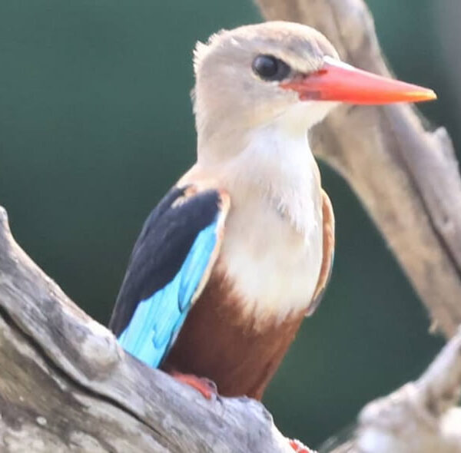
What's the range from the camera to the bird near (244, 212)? 0.467 meters
